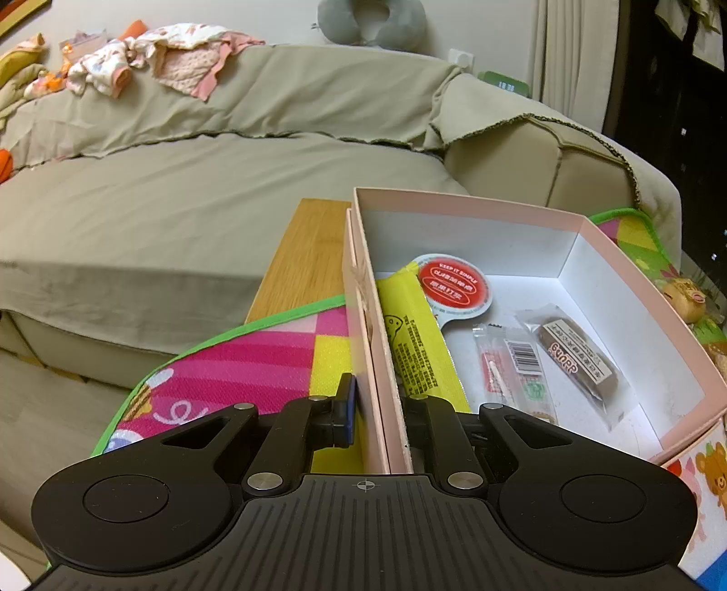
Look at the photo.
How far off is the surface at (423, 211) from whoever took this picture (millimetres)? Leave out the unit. 218
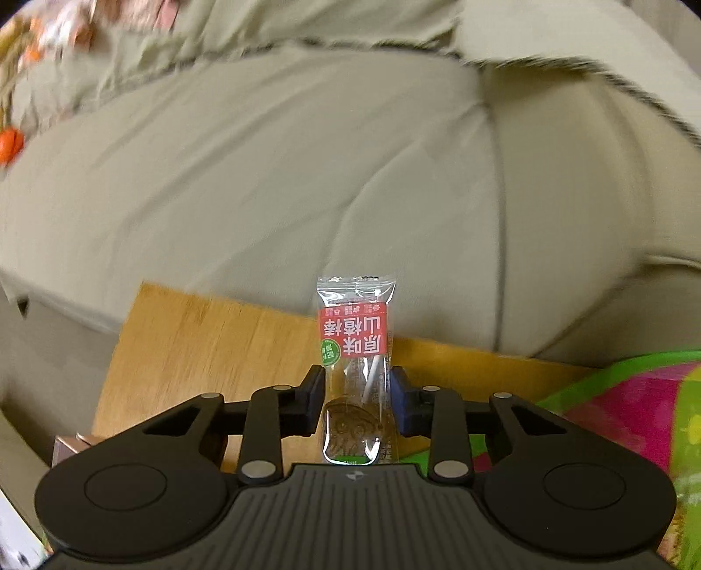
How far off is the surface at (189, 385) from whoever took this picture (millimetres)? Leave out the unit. 189
